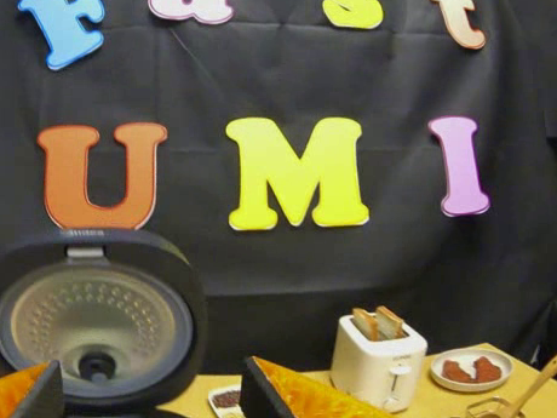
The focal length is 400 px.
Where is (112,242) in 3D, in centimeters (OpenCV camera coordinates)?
(-13.2, 3.2, 28.8)

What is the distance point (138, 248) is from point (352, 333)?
0.51 meters

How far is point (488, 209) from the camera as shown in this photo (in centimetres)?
100.6

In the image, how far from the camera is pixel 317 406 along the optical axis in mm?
114

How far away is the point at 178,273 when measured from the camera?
0.32 metres

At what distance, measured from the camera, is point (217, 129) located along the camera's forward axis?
35.88 inches

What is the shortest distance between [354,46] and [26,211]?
996 mm

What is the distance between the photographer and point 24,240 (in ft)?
0.86

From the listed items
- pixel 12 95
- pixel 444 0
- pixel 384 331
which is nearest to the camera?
pixel 384 331

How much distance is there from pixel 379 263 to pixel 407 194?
20.9 centimetres

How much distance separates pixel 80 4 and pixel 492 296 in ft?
4.95

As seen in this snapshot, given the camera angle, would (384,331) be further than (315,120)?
No

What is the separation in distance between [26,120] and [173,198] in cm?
45.1

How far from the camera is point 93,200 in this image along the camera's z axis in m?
0.84

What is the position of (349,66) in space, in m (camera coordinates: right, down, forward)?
(0.211, -0.425, 0.973)

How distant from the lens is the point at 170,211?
877 millimetres

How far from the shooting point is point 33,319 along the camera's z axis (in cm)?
29.2

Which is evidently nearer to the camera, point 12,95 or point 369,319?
point 369,319

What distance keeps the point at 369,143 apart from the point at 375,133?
0.04 metres

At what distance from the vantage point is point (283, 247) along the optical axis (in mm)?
918

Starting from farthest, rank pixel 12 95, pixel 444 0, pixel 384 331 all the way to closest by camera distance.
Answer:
pixel 444 0
pixel 12 95
pixel 384 331

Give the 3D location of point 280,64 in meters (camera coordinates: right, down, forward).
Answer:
(0.022, -0.419, 0.945)
